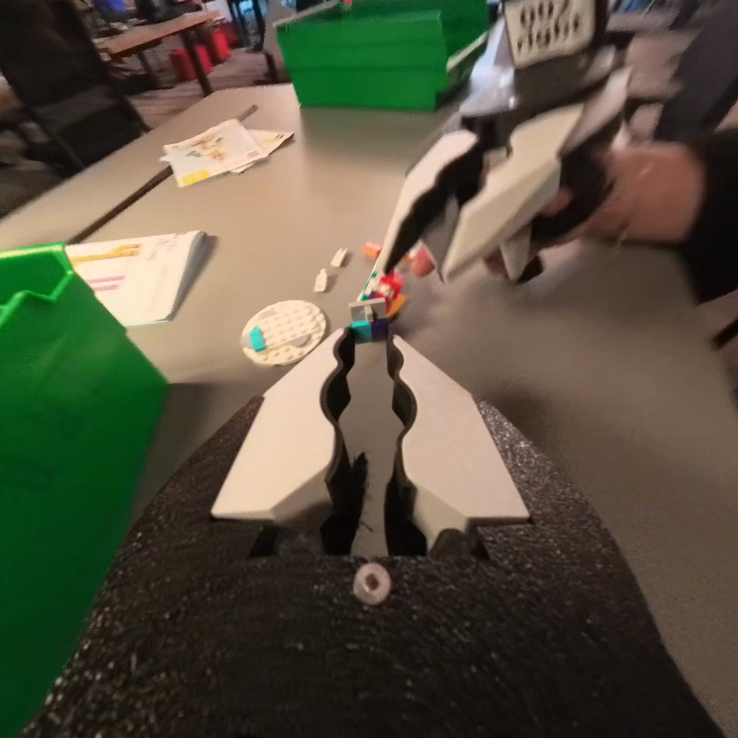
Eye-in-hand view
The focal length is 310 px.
Operator: The white round studded plate at pixel 287,331 or the green bin at pixel 48,399: which one is nearer the camera?
Robot: the green bin
Operator: How much farther away does point 232,461 sit than point 614,659?
Robot: about 3.2 cm
Operator: What's the range from the camera to point 148,108?
Robot: about 362.0 cm
